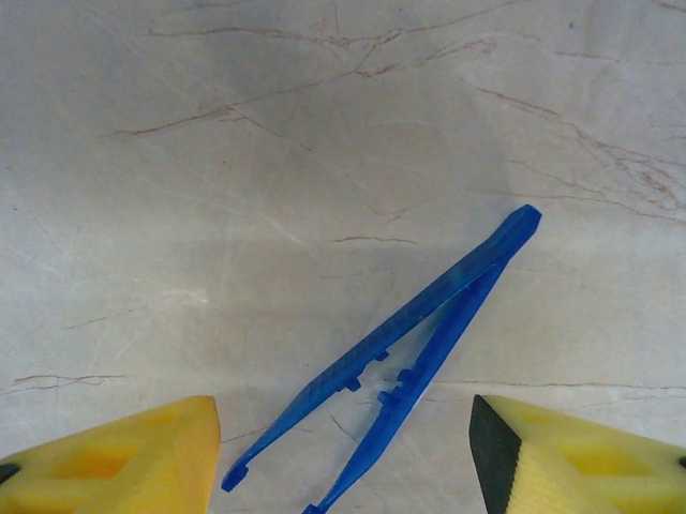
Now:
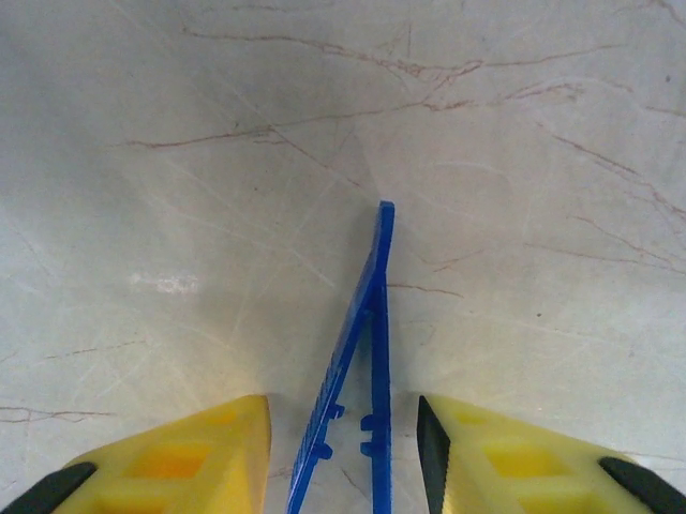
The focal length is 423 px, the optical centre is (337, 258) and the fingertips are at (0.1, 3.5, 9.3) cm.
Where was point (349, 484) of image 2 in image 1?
[338, 429]
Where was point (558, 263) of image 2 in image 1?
[500, 205]
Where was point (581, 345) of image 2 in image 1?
[534, 281]
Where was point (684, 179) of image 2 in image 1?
[602, 115]
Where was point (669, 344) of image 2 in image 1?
[616, 273]
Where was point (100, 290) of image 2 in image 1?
[105, 264]
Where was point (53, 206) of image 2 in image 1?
[59, 193]
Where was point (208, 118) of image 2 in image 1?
[177, 104]
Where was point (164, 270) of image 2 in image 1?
[156, 241]
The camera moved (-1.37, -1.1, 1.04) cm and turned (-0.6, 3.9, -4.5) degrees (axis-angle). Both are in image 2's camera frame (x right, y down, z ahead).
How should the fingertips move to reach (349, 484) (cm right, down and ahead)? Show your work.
In image 1: (338, 429)
Lens distortion: small
With the camera's turn undone = (338, 429) rotated by (0.6, -3.9, 4.5) degrees = (296, 423)
Disparity in y = 423 - 484 = -61 px
Pixels from centre = 423 - 258 = 165 px
Depth = (focal length * move down - pixels from centre * move ahead) / disparity = (423 * (-1.1) - 165 * 1.04) / (-61) = (-465.3 - 171.6) / (-61) = -636.9 / (-61) = 10.4 cm
Right of the camera = (x - centre x) * depth / focal length = (349 - 337) * 10.4 / 423 = 0.3 cm
Down from the camera = (y - centre y) * depth / focal length = (484 - 258) * 10.4 / 423 = 5.6 cm
From the fingertips = (right, down, depth) - fingertips = (0.3, 5.6, 10.4) - (0.1, 3.5, 9.3) = (0.2, 2.1, 1.1) cm
Would closing now pinch that exact spot? no
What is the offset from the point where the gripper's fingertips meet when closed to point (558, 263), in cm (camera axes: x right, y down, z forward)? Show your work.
In image 1: (500, 205)
Lens distortion: small
With the camera's turn undone = (500, 205) rotated by (0.6, -3.9, 4.5) degrees = (472, 213)
Disparity in x = 472 - 558 = -86 px
Pixels from centre = 472 - 337 = 135 px
Depth = (focal length * move right - pixels from centre * move ahead) / disparity = (423 * (-1.37) - 135 * 1.04) / (-86) = (-579.51 - 140.4) / (-86) = -719.91 / (-86) = 8.4 cm
Right of the camera = (x - centre x) * depth / focal length = (558 - 337) * 8.4 / 423 = 4.4 cm
Down from the camera = (y - centre y) * depth / focal length = (263 - 258) * 8.4 / 423 = 0.1 cm
From the fingertips = (right, down, depth) - fingertips = (4.4, 0.1, 8.4) - (0.1, 3.5, 9.3) = (4.3, -3.4, -0.9) cm
Would closing now pinch that exact spot? no
